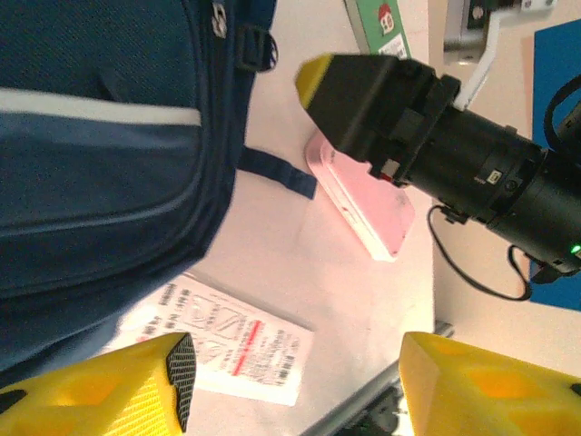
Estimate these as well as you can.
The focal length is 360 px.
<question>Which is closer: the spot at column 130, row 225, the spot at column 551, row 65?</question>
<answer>The spot at column 130, row 225.</answer>
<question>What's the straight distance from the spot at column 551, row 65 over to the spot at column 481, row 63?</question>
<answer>~43.2 centimetres.</answer>
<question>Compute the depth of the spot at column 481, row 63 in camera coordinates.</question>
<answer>~19.8 centimetres.</answer>
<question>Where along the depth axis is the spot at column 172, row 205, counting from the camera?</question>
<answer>~22.1 centimetres.</answer>
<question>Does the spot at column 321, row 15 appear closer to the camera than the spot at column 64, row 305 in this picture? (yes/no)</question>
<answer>No.</answer>
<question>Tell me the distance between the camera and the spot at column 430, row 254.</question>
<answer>~60.2 centimetres.</answer>
